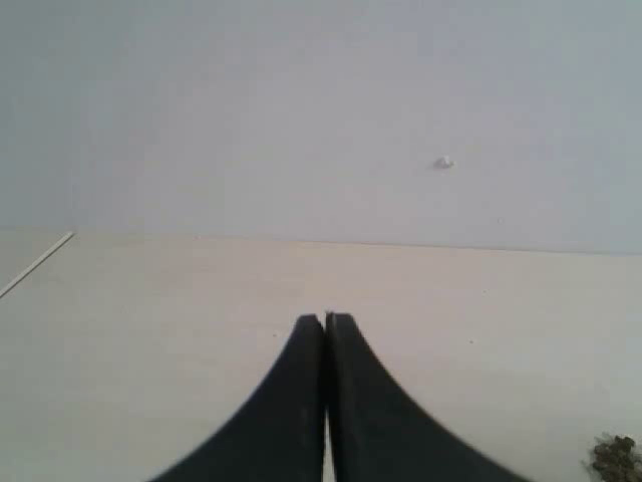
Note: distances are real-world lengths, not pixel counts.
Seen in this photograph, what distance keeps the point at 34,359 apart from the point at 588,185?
2.166ft

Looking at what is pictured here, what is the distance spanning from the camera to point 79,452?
1.207 ft

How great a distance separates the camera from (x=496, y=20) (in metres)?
0.554

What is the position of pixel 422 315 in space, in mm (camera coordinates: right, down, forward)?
(114, 107, 544)

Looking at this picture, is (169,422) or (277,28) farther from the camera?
(277,28)

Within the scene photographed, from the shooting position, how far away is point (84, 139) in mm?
643

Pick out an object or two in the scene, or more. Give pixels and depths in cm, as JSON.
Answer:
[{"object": "beans", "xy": [614, 457], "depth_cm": 37.6}]

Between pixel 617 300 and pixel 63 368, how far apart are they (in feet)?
1.959

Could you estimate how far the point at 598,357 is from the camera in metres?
0.487

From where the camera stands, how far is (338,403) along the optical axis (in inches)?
3.28

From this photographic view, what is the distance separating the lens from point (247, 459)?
63mm

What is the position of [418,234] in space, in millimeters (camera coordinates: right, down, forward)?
(139, 22, 690)

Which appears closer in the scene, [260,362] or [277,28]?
[260,362]

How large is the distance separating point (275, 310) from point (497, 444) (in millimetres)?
256

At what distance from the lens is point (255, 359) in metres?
0.469

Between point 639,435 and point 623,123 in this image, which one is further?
point 623,123

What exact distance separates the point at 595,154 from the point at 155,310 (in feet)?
1.834

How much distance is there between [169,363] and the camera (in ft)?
1.518
